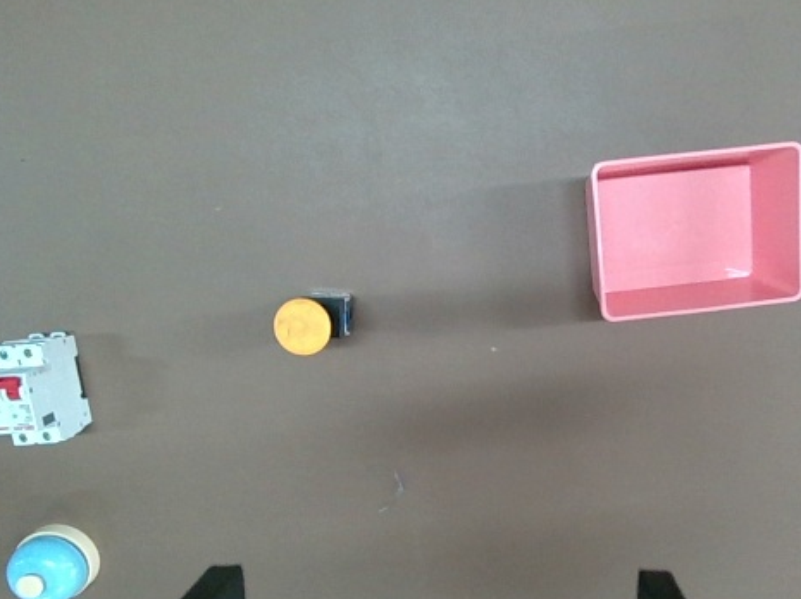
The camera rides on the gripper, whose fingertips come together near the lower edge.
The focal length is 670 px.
From the camera, how far is the yellow button at <307, 322> (centimeters)? Round it.
45
How much higher or lower than the tool line is the yellow button at <307, 322>, as seen by the wrist camera (centimeters)? Round it.
up: 4
Looking at the image, how far left or right of the fingertips is the yellow button at <307, 322> (centimeters)? Round it.
left: 11
